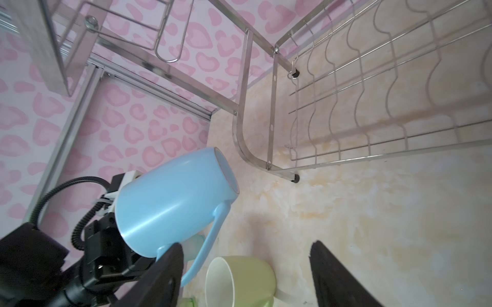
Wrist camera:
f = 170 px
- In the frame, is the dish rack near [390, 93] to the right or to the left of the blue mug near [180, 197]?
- Right
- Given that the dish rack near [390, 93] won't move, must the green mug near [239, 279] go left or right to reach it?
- Right
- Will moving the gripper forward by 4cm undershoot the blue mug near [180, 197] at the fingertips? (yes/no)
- Yes
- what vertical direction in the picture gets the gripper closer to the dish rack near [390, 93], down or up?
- Up
